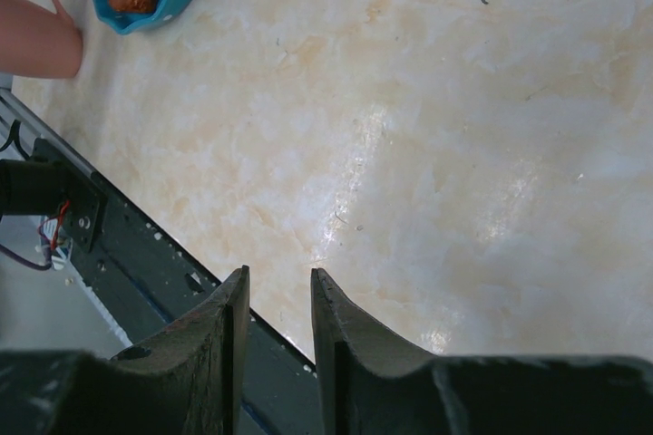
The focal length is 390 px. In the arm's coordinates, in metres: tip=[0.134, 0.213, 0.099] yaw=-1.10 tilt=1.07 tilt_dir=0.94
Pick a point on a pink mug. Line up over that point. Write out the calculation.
Pink mug: at (19, 40)
Spot straight below the gripper: (385, 260)
Offset right in the picture ≈ -0.359 m
Offset up in the picture ≈ 0.207 m
Picture right, in the arm's axes = (cos(yaw), sin(yaw)) = (cos(-1.10), sin(-1.10)) = (0.454, -0.891)
Picture up, in the arm's axes = (-sin(yaw), cos(yaw)) = (0.891, 0.454)
Move = offset right × picture right + offset up × picture up = -0.359 × (0.454, -0.891) + 0.207 × (0.891, 0.454) = (0.021, 0.414) m
New position = tip + move = (0.134, 0.213) + (0.021, 0.414) = (0.155, 0.627) m
Distance to move = √(0.021² + 0.414²) = 0.415 m
Already lined up (within 0.02 m)? 0.415 ≥ 0.02, so no
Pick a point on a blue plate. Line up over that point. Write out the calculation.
Blue plate: at (125, 23)
Spot straight below the gripper: (385, 260)
Offset right in the picture ≈ -0.235 m
Offset up in the picture ≈ 0.202 m
Picture right, in the arm's axes = (cos(yaw), sin(yaw)) = (cos(-1.10), sin(-1.10)) = (0.454, -0.891)
Picture up, in the arm's axes = (-sin(yaw), cos(yaw)) = (0.891, 0.454)
Move = offset right × picture right + offset up × picture up = -0.235 × (0.454, -0.891) + 0.202 × (0.891, 0.454) = (0.073, 0.301) m
New position = tip + move = (0.134, 0.213) + (0.073, 0.301) = (0.207, 0.514) m
Distance to move = √(0.073² + 0.301²) = 0.310 m
Already lined up (within 0.02 m)? 0.310 ≥ 0.02, so no
